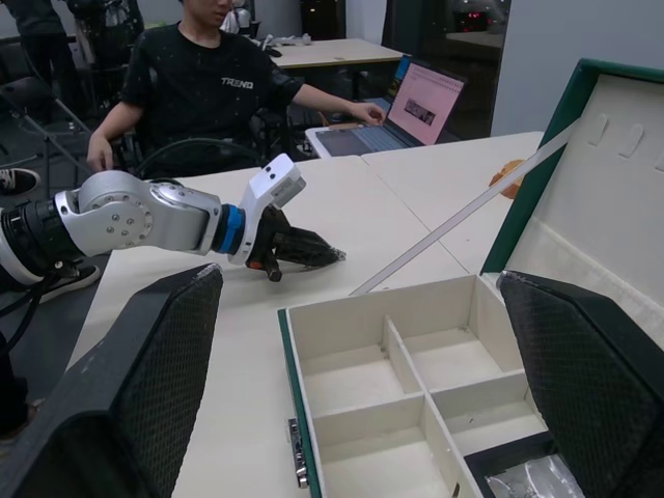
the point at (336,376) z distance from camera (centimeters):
32.2
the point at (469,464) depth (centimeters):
23.5
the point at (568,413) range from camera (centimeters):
7.6
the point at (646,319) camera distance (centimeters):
22.7
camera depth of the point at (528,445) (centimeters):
24.5
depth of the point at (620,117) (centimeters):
25.4
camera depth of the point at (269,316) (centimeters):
38.5
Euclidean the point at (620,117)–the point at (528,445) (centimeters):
21.3
